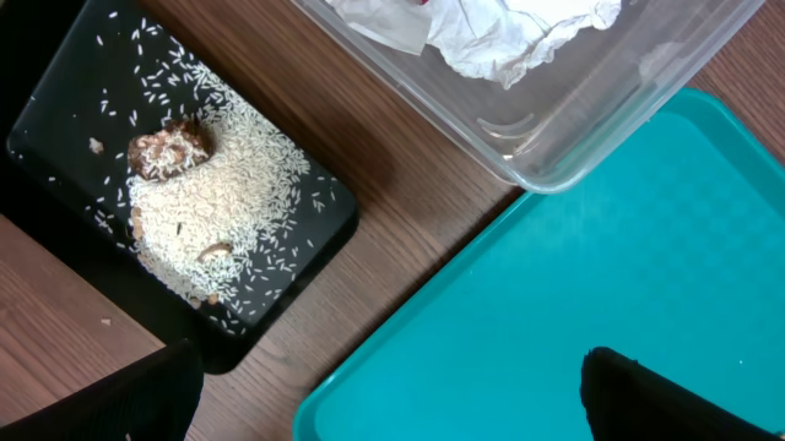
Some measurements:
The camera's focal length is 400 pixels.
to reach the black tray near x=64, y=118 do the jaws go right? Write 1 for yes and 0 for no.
0
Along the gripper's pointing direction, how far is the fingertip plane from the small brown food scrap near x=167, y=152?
20.6 cm.
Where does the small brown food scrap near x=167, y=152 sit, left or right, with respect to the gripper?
Left.
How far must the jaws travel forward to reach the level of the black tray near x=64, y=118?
24.5 cm.
